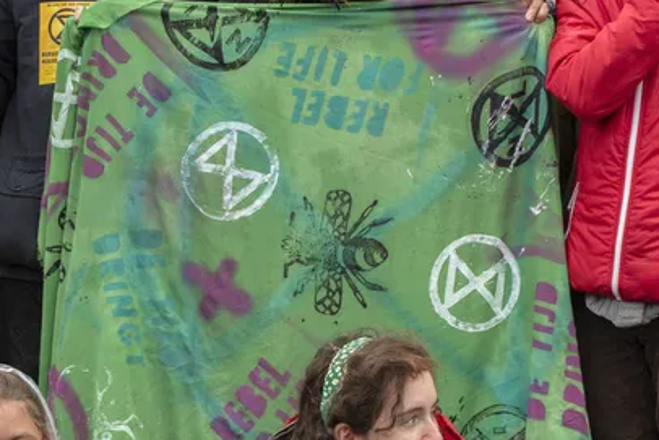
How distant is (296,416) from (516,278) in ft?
4.61

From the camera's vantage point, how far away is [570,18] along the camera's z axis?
9201 mm

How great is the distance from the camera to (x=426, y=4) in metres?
9.45

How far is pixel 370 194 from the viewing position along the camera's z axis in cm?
950

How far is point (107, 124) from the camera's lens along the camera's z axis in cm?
951

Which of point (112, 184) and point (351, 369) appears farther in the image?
point (112, 184)

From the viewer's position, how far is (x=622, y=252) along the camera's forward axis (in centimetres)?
891

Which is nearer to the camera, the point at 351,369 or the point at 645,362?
the point at 351,369

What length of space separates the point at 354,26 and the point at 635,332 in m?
1.13

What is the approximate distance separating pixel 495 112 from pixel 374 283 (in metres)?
0.56

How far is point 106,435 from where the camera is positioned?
9.35m

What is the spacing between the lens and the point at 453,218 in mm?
9461

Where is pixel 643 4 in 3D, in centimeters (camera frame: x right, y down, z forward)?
(76, -52, 861)

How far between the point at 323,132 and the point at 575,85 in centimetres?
89

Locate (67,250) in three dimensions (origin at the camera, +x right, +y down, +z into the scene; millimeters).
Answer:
(-700, 82, 9530)

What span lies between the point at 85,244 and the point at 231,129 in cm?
50

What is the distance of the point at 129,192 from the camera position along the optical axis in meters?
9.50

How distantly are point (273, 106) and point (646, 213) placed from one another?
1200 mm

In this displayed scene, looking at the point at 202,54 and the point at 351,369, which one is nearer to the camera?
the point at 351,369

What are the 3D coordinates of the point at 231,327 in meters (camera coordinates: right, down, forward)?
(-0.26, 0.29, 9.55)

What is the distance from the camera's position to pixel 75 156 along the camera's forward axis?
31.3 feet
